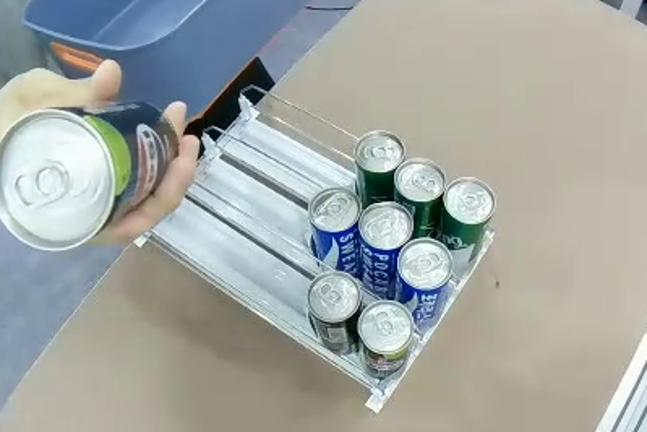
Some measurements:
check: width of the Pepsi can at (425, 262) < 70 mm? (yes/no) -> yes
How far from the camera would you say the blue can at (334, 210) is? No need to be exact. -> It's roughly 558 mm from the lens.
